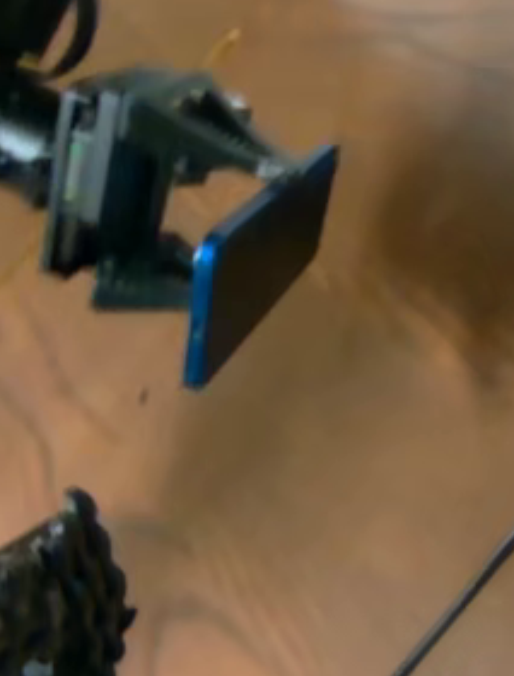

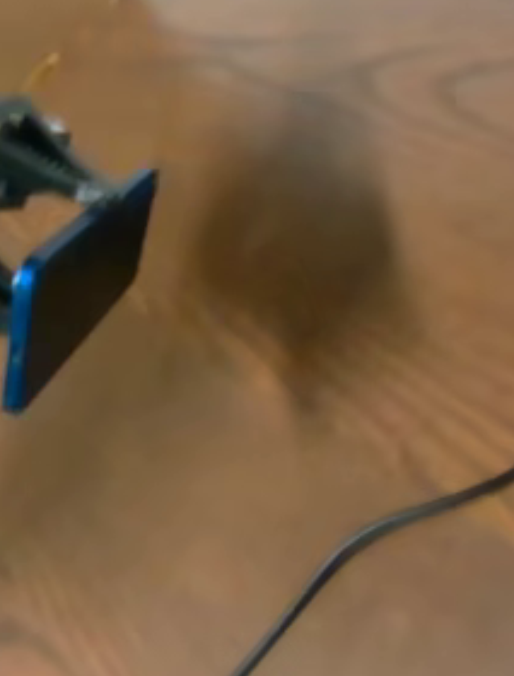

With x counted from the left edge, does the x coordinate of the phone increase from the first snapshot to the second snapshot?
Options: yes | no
no
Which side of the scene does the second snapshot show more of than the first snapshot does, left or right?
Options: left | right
right
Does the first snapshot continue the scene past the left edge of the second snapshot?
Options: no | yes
yes
